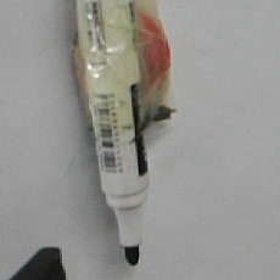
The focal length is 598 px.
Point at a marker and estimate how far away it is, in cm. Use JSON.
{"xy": [108, 61], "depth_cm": 18.2}
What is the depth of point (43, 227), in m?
0.21
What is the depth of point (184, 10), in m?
0.20
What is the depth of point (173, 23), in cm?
20.4
